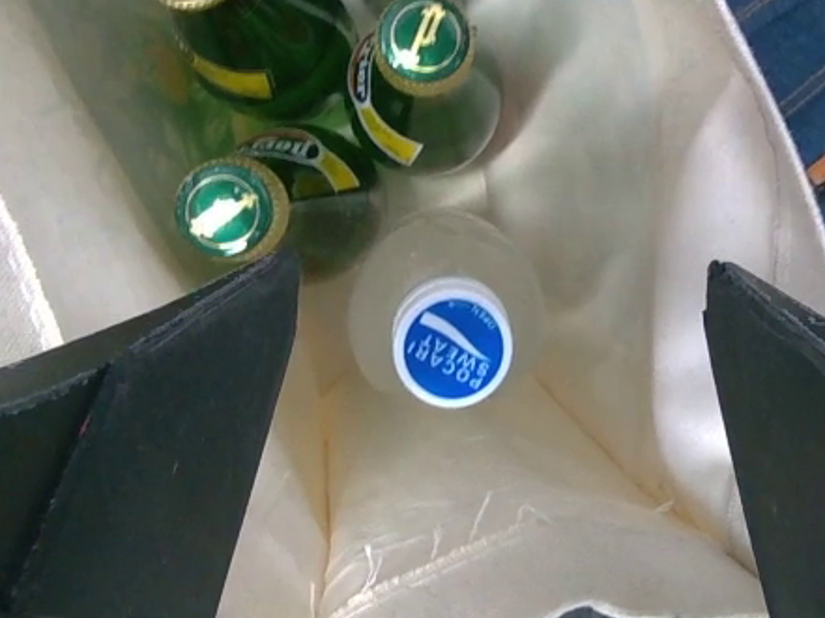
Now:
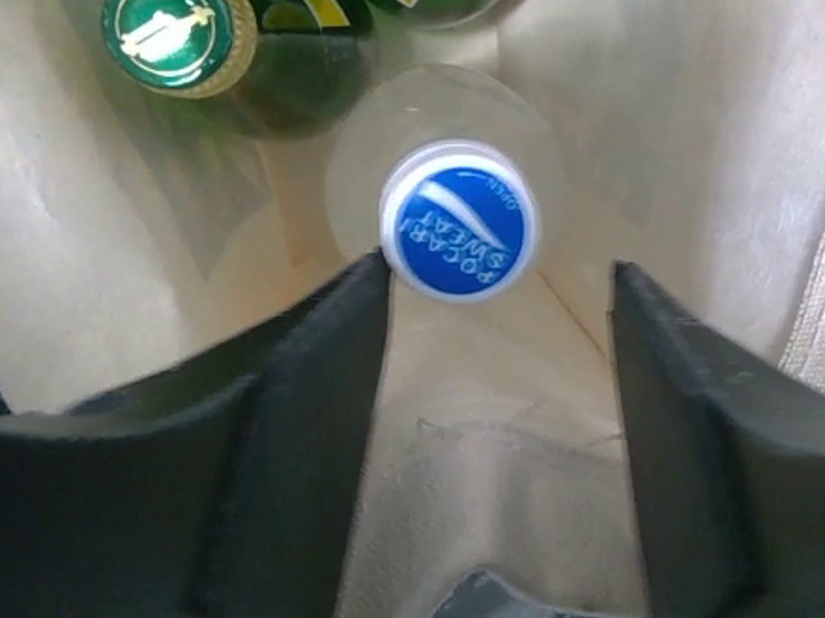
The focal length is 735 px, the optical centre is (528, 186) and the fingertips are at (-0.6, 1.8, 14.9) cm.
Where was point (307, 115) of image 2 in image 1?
[330, 258]
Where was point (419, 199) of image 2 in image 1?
[420, 326]
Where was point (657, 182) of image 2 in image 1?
[623, 293]
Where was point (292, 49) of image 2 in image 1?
[315, 210]
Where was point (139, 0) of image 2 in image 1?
[202, 193]
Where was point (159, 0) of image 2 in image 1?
[217, 192]
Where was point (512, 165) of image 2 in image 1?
[491, 294]
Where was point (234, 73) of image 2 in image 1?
[274, 240]
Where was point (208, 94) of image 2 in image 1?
[255, 259]
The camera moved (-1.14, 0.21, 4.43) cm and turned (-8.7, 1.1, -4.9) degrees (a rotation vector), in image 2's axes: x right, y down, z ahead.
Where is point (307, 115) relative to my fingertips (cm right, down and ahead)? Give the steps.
In image 1: (330, 258)
Lens distortion: small, but the shift is too small to rely on once the turn is undone
Depth ≈ 22.9 cm
Right of the camera = (x - centre x) · depth / focal length = (307 - 528) · 22.9 / 735 = -6.9 cm
Down from the camera = (y - centre y) · depth / focal length = (115 - 186) · 22.9 / 735 = -2.2 cm
Offset = (right, down, depth) - fingertips = (-6.9, -2.2, 22.9) - (-0.6, 1.8, 14.9) = (-6.3, -4.0, 8.0) cm
Between the fingers? no
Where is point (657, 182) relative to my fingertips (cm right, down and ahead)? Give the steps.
In image 1: (623, 293)
Lens distortion: small
Without the rotation = (623, 293) rotated by (8.7, -1.1, 4.9) degrees = (603, 188)
Disparity in x = 603 - 657 = -54 px
Pixels from centre = 603 - 528 = 75 px
Depth = (focal length · move right - pixels from centre · move ahead) / disparity = (735 · (-1.14) - 75 · 4.43) / (-54) = (-837.9 - 332.25) / (-54) = -1170.15 / (-54) = 21.7 cm
Right of the camera = (x - centre x) · depth / focal length = (657 - 528) · 21.7 / 735 = 3.8 cm
Down from the camera = (y - centre y) · depth / focal length = (182 - 186) · 21.7 / 735 = -0.1 cm
Offset = (right, down, depth) - fingertips = (3.8, -0.1, 21.7) - (-0.6, 1.8, 14.9) = (4.4, -1.9, 6.8) cm
Between the fingers? no
